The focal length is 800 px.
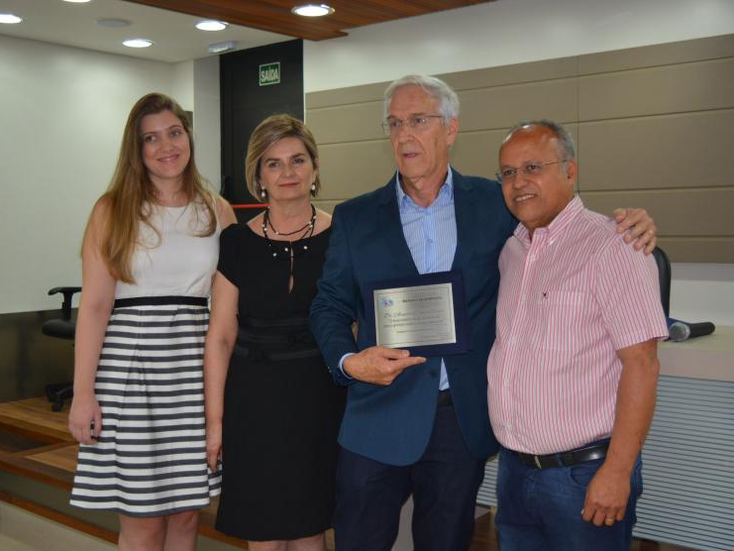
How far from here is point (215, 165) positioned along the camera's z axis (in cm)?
726

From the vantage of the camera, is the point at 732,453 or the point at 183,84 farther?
the point at 183,84

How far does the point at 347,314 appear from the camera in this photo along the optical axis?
6.46 feet

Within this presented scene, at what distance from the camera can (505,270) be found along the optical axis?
1.80 meters

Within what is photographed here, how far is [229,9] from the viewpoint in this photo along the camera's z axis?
203 inches

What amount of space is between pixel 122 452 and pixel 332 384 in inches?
24.5

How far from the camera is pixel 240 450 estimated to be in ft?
7.17

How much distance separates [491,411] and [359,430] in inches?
12.7

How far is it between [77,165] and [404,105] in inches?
202

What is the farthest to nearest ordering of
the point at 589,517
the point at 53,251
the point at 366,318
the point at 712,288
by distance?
the point at 53,251 → the point at 712,288 → the point at 366,318 → the point at 589,517

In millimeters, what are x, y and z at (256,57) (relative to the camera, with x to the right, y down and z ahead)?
(-955, -1871, 6917)

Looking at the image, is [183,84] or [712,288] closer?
[712,288]

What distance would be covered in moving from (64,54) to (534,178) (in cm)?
559

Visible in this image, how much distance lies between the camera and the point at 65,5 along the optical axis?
5040 mm

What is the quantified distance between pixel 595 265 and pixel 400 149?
1.82 feet

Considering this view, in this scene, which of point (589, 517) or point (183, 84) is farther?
point (183, 84)

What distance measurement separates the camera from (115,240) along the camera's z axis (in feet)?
7.16

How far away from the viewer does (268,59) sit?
6.80 metres

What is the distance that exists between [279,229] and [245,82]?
515cm

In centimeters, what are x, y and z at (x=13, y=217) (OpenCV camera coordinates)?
(-261, -43, 596)

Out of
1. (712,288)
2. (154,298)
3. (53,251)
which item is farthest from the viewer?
(53,251)

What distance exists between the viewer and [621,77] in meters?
4.61

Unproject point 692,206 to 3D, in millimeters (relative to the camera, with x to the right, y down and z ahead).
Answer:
(1802, -381, 4419)
